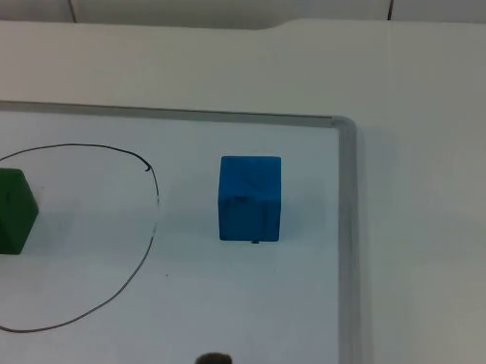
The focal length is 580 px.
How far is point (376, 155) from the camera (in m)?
0.555
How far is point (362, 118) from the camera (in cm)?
59.1
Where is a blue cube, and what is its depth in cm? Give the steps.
Pixel: (250, 179)
Opposite edges: (249, 156), (249, 240)
Span in the image = 240 - 156 = 84 px
Physical span: about 6.8 cm
Distance from the camera = focal length * physical span / span in the image = 580 * 6.8 / 84 = 47.0 cm
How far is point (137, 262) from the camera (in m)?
0.471
